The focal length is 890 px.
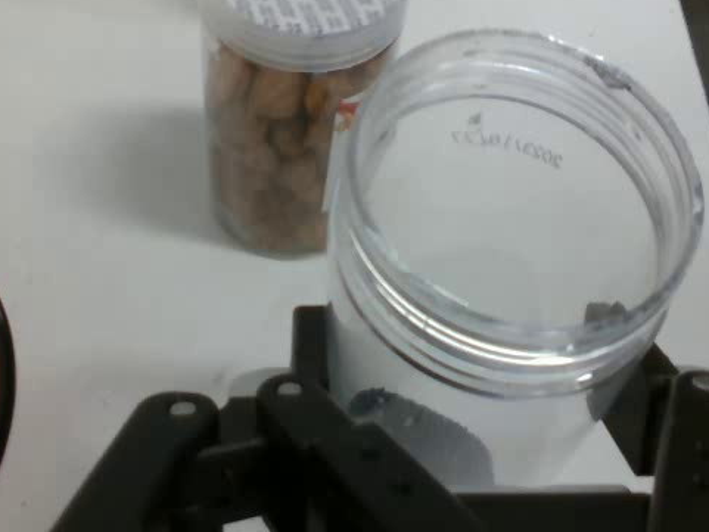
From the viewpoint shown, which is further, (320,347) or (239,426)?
(320,347)

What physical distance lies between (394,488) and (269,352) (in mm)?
217

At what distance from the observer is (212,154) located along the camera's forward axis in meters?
0.321

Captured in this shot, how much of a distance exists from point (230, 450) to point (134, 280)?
20.9 cm

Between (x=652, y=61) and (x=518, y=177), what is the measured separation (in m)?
0.266

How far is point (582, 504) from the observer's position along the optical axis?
0.119 metres

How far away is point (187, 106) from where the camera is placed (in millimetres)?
379

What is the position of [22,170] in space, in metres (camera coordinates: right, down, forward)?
(-0.133, -0.039, 0.354)

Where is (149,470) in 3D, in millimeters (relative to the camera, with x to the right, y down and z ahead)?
(-28, 28, 121)

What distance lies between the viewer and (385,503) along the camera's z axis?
0.105m

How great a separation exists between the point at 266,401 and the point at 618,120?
8.9 cm

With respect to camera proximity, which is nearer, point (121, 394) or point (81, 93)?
point (121, 394)

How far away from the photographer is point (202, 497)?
0.442 ft

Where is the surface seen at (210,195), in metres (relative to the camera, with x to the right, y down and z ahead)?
(-0.058, -0.029, 0.356)

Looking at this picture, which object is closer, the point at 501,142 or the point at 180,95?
the point at 501,142

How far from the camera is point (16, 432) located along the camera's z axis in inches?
11.76

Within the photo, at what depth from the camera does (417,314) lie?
150mm

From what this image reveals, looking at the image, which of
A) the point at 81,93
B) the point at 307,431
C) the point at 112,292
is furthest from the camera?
the point at 81,93

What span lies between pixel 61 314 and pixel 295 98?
0.124 m

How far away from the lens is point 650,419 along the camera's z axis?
0.528 feet

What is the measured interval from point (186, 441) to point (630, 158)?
10.2 centimetres

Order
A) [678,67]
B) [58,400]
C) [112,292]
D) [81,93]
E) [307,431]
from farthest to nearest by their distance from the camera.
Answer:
1. [678,67]
2. [81,93]
3. [112,292]
4. [58,400]
5. [307,431]

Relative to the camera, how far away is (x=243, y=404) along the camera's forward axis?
14.9 centimetres
